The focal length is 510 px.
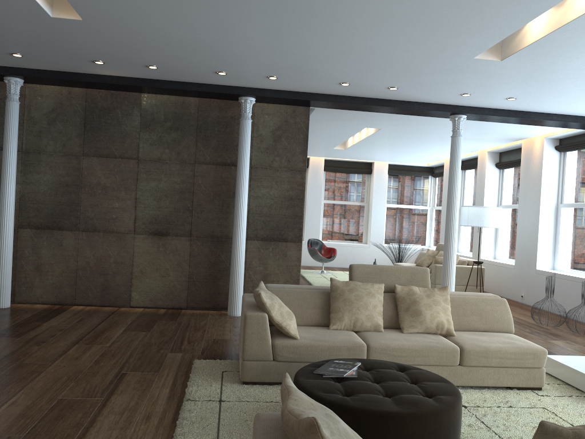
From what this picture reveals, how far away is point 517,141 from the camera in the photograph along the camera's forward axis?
9.80 m

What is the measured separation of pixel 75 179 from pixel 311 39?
12.7 feet

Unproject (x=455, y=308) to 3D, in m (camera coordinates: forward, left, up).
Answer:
(4.78, -1.53, -0.84)

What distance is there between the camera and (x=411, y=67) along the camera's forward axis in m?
5.31

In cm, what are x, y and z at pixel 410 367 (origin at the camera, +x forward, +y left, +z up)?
(355, -83, -104)

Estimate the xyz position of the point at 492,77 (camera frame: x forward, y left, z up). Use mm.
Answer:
(5509, -2177, 1544)

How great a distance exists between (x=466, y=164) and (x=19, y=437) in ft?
37.8

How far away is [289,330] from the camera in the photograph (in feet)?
13.3

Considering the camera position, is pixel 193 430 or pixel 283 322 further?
pixel 283 322

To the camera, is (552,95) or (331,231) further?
(331,231)

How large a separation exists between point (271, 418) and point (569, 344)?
5.51 metres

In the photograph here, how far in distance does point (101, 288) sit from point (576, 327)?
672cm

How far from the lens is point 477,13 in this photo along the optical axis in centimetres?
387

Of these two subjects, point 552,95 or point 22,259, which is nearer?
point 552,95

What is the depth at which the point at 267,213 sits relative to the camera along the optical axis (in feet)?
23.1

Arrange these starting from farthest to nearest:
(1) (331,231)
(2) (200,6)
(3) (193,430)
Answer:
(1) (331,231)
(2) (200,6)
(3) (193,430)

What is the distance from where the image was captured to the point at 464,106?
6.89 m

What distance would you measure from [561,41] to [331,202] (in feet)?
33.3

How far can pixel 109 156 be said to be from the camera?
6788 millimetres

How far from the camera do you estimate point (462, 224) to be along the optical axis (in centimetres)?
918

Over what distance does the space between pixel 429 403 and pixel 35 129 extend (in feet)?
19.9

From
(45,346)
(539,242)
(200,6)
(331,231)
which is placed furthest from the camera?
(331,231)

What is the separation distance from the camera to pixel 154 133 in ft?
22.5
